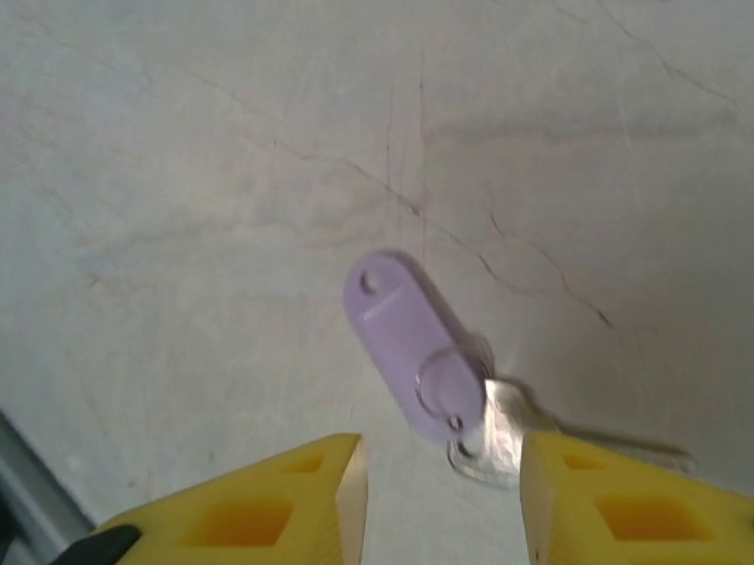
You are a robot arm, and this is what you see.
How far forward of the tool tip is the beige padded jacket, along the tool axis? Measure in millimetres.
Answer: I'd need a view that shows the beige padded jacket, and this one doesn't.
